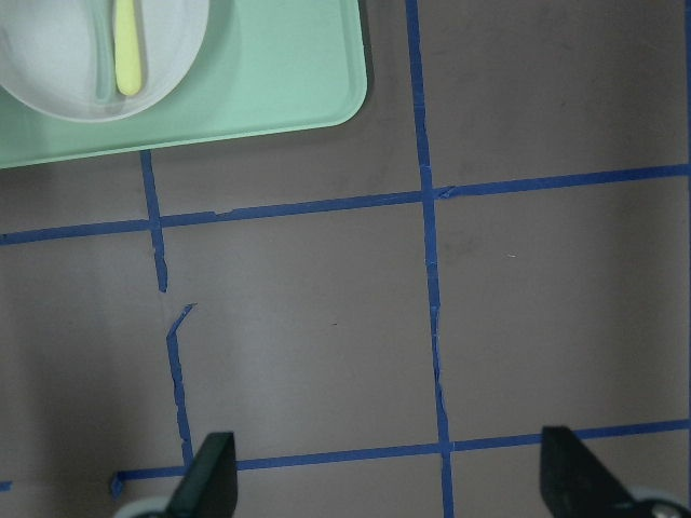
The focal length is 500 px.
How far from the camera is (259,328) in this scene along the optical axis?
460 mm

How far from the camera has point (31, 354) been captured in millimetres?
464

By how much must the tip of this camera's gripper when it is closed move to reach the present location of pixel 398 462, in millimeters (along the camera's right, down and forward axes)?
(37, 135, 317)

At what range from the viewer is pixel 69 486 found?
482mm

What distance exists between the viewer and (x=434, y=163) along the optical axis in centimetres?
43.9

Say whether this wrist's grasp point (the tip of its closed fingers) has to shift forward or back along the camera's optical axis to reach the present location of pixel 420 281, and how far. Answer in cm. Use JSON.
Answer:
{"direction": "forward", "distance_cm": 29.3}

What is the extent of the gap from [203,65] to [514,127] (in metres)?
0.272

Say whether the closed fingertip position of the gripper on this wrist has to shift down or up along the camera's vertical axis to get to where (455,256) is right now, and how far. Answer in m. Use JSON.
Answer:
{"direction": "up", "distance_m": 0.062}

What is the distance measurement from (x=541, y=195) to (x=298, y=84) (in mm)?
233

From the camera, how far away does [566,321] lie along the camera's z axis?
45.8cm

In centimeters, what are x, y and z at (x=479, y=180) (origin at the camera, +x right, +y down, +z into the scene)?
(11.7, -7.1, 44.1)

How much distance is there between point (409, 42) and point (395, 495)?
41.6 centimetres

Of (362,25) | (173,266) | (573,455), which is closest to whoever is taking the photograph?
(573,455)

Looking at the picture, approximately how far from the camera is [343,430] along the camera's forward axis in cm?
47.3

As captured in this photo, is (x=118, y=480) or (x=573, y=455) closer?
(x=573, y=455)

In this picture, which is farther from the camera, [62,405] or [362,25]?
[62,405]

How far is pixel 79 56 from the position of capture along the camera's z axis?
1.390 ft

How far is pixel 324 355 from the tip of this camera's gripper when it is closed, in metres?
0.307

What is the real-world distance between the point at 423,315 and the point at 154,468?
29.5 cm

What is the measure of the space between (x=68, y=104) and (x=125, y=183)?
8.1 centimetres

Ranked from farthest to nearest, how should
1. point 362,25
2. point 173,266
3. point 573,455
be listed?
1. point 173,266
2. point 362,25
3. point 573,455

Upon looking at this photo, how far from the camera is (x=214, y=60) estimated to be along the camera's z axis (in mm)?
424

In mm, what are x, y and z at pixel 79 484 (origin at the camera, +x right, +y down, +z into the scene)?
(-258, 216, 481)

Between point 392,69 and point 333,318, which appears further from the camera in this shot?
point 333,318

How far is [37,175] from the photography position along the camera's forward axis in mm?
442

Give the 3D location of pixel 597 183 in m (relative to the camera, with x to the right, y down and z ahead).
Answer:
(0.221, -0.068, 0.441)

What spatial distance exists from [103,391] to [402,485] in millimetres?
297
